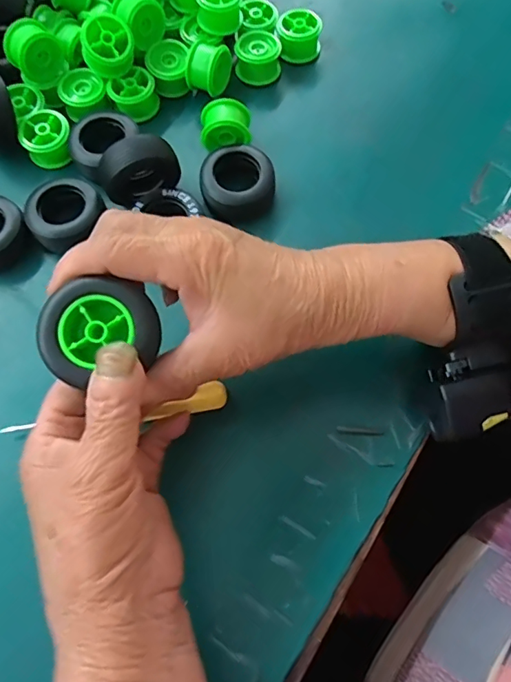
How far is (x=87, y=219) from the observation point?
0.315m

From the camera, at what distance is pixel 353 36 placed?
1.291 ft

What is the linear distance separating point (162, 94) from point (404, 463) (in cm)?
31.0

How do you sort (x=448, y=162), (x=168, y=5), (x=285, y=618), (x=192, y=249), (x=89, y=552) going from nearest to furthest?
(x=89, y=552) → (x=192, y=249) → (x=285, y=618) → (x=448, y=162) → (x=168, y=5)

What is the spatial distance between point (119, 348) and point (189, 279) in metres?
0.041

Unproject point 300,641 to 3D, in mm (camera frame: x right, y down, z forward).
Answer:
(22, 144, 237)

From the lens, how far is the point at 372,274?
224 mm

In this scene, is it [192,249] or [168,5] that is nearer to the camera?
[192,249]

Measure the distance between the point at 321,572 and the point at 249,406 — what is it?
92 mm

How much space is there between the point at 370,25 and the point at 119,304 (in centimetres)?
34.0

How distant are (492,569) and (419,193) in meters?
0.242

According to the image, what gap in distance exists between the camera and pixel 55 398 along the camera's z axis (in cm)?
21.7

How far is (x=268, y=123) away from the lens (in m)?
0.371

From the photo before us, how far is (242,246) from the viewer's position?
21.3 centimetres

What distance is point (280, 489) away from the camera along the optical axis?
26.6cm

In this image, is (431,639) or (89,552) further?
(431,639)

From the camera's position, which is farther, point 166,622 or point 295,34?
point 295,34

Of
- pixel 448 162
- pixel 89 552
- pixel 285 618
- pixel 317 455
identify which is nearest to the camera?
pixel 89 552

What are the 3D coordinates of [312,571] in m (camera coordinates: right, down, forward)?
(0.029, 0.116, 0.249)

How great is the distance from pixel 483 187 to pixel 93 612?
0.332 meters

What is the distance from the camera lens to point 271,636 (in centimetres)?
23.9

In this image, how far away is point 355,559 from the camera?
0.252 m

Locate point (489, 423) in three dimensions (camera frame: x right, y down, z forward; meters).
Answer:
(0.118, 0.041, 0.248)
